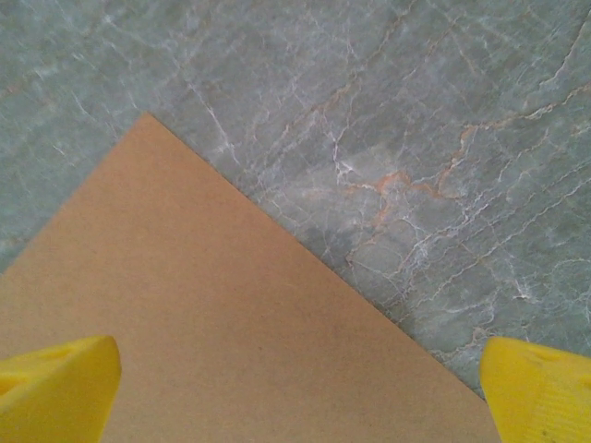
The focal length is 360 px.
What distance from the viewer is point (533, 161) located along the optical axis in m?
0.172

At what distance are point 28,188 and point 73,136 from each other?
0.036 m

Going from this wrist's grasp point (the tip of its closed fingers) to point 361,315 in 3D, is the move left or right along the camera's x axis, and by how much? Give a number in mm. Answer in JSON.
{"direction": "right", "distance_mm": 29}

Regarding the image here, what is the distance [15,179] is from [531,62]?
0.880 feet

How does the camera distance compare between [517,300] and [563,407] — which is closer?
[563,407]

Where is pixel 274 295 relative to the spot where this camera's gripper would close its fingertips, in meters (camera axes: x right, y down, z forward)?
(-0.012, 0.002, 0.078)

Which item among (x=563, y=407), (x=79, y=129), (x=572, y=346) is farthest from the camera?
(x=79, y=129)

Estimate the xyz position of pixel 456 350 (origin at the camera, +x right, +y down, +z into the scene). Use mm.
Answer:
(73, 61, 166)

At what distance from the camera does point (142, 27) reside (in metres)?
0.189

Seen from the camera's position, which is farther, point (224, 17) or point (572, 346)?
point (224, 17)

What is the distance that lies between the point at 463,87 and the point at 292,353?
0.154 m

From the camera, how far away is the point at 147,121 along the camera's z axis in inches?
7.22

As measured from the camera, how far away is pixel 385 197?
0.173 m

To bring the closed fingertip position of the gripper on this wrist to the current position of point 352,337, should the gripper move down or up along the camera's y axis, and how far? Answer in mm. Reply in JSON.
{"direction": "down", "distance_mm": 20}

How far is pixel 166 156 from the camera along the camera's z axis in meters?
0.180

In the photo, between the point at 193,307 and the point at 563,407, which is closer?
the point at 563,407

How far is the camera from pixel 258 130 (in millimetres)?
180

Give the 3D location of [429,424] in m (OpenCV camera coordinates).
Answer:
(0.059, 0.094, 0.163)

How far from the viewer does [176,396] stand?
6.69 inches

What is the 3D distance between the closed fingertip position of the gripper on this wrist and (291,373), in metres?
0.084

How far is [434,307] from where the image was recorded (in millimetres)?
168

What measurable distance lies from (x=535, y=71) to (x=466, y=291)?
113 millimetres

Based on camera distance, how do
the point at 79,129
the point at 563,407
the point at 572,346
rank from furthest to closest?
1. the point at 79,129
2. the point at 572,346
3. the point at 563,407

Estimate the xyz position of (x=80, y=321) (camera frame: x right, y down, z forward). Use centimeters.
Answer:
(-10.7, 5.1, 17.5)

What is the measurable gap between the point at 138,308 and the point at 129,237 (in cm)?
3.5

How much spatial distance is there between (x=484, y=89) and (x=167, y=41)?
163 mm

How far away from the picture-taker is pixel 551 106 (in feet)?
0.569
